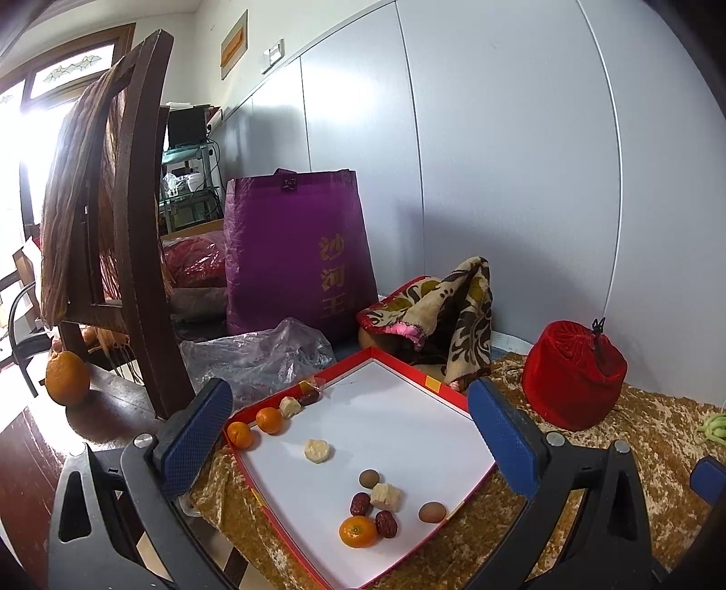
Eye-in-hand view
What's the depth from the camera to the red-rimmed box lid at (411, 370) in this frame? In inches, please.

14.5 in

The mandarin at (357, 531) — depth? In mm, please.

176 mm

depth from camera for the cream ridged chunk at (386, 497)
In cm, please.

20.3 cm

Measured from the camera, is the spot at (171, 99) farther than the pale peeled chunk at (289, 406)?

yes

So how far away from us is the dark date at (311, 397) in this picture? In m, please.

0.354 m

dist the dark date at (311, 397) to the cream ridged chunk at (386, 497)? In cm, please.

17.9 cm

